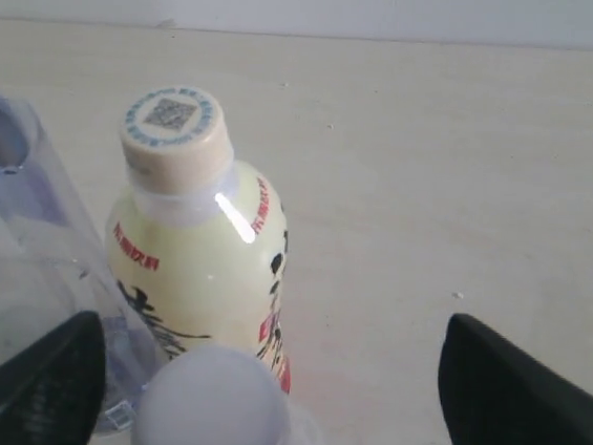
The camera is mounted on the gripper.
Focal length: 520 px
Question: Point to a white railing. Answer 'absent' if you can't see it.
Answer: absent

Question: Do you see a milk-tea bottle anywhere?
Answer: Yep

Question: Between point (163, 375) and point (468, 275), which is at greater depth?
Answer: Point (468, 275)

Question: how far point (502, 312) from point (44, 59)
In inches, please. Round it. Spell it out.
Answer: Nineteen inches

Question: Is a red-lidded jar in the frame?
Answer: Nope

